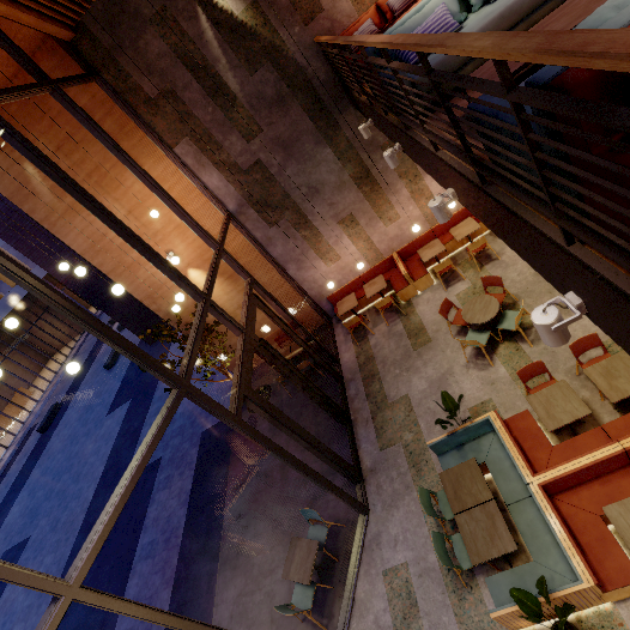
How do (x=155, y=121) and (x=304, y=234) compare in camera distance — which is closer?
(x=155, y=121)

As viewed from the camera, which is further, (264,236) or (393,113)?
(264,236)

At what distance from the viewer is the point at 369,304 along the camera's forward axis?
1154 centimetres

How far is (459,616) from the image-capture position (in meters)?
5.75

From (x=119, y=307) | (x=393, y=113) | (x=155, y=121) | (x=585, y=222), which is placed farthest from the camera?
(x=119, y=307)

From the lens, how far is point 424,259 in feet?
32.9

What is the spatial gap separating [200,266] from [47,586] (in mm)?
8134

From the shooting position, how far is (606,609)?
4.91 metres

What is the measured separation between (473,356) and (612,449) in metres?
3.26

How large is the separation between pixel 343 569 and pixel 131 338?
23.3m

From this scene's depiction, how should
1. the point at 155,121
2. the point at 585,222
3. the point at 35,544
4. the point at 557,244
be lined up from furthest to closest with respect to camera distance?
the point at 35,544
the point at 155,121
the point at 557,244
the point at 585,222

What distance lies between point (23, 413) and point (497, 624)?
35.8 m

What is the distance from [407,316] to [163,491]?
9.65m

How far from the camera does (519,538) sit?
19.2 feet

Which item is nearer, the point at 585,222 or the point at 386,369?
the point at 585,222

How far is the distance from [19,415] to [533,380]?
3702 centimetres

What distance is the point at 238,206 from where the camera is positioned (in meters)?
9.84

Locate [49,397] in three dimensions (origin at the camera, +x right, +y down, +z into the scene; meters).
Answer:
(-20.24, 6.16, 29.54)

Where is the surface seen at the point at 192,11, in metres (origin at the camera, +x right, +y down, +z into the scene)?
(-2.47, -6.11, 7.32)

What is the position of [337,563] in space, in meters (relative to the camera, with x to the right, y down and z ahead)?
(0.40, 4.53, 7.33)

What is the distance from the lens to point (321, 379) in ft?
35.4

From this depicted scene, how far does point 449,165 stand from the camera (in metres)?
3.30

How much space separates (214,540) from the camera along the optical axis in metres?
10.1
